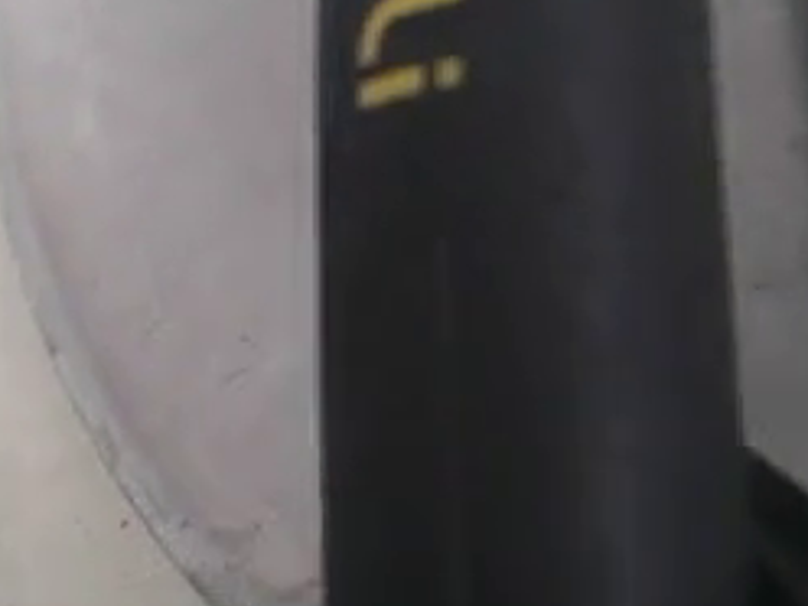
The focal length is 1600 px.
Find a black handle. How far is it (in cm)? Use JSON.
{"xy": [522, 216], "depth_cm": 9.3}
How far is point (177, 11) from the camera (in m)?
0.192
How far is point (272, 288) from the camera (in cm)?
17.7
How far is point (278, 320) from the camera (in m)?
0.175
